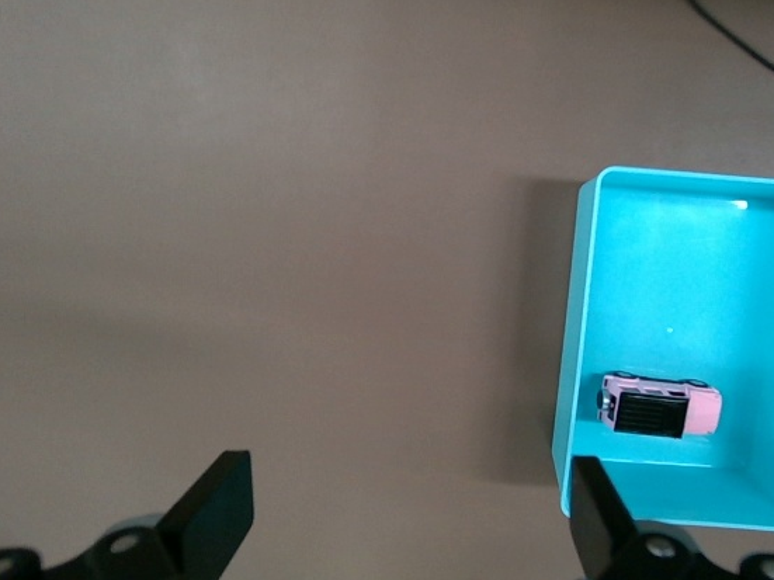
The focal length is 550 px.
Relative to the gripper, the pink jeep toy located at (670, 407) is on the right.
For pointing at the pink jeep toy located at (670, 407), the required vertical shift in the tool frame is down.
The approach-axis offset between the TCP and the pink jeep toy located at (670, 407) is 34.9 cm.
